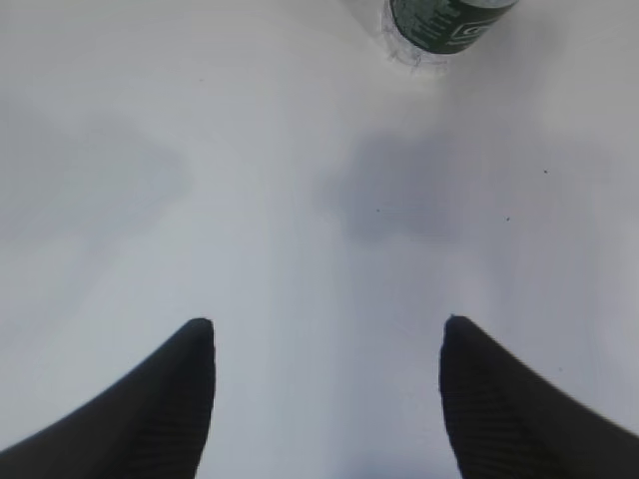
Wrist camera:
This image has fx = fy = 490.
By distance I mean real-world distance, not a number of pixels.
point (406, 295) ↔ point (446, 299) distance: 2.6cm
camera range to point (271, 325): 29.0cm
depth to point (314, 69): 30.4cm
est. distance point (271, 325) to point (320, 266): 4.6cm
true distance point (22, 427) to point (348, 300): 19.2cm
